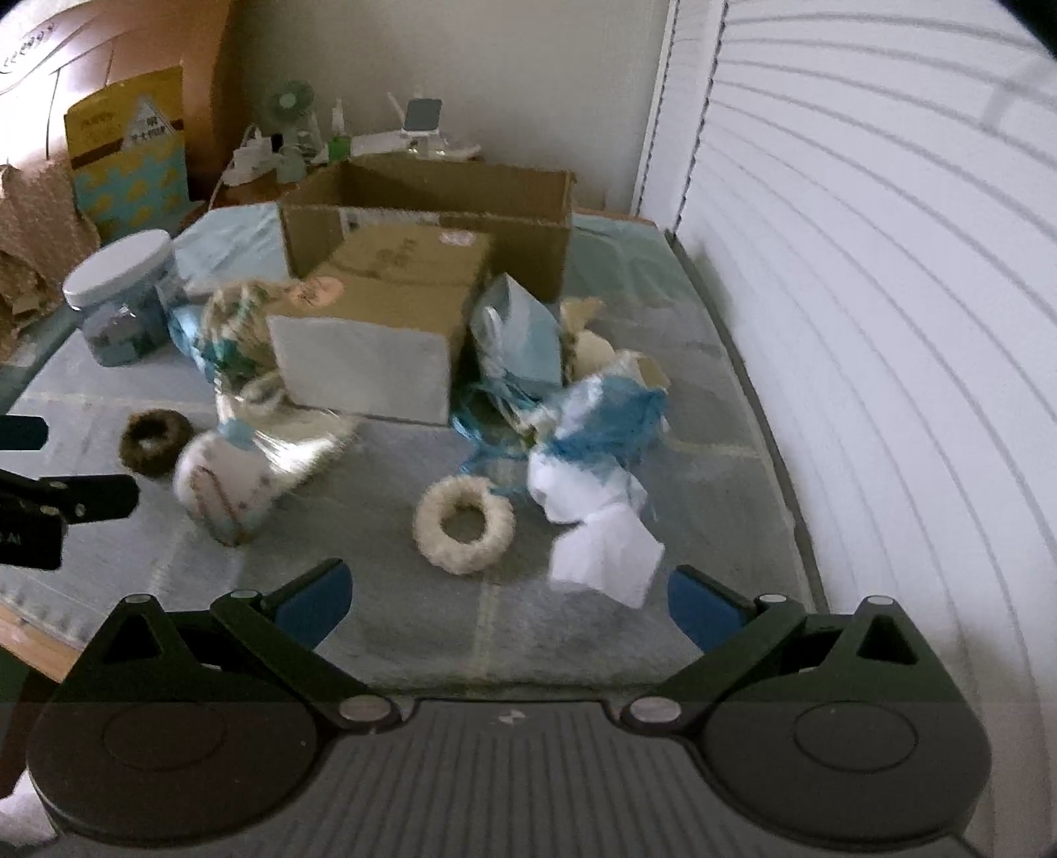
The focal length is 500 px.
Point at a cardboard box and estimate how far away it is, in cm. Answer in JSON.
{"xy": [372, 334], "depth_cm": 21.9}
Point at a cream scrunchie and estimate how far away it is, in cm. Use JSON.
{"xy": [460, 558], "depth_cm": 19.2}
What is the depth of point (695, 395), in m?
0.286
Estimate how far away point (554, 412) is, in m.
0.233
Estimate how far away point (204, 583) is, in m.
0.182
